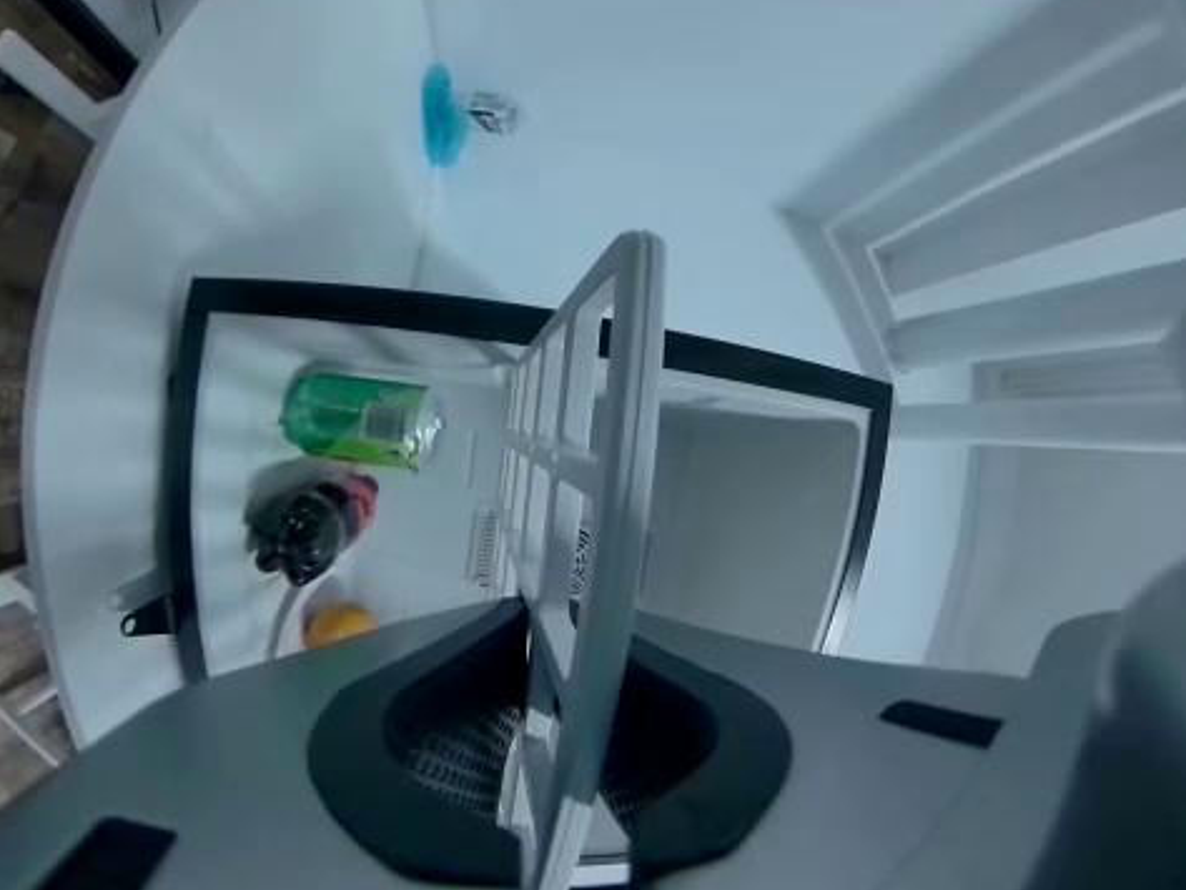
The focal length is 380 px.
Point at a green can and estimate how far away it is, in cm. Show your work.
Pixel: (359, 422)
Opposite edges: (350, 463), (370, 377)
Size in the image = sqrt((370 - 350)^2 + (463 - 377)^2) = 88 px
Real size ≈ 6.1 cm
Depth = focal length * real size / size in the image = 380 * 6.1 / 88 = 26.3 cm
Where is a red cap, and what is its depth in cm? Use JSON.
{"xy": [364, 495], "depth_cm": 28.8}
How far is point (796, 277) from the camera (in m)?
0.78
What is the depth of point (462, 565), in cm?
38.8
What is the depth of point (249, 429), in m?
0.21
